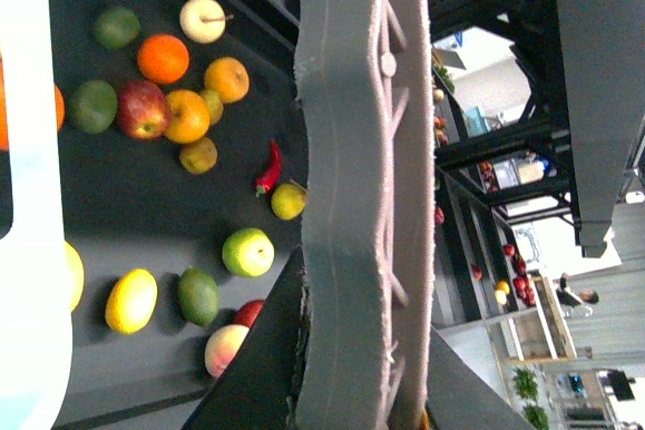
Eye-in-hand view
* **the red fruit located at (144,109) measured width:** 67 mm
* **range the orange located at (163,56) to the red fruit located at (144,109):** 118 mm
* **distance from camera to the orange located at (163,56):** 672 mm
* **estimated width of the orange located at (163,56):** 77 mm
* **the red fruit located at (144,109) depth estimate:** 597 mm
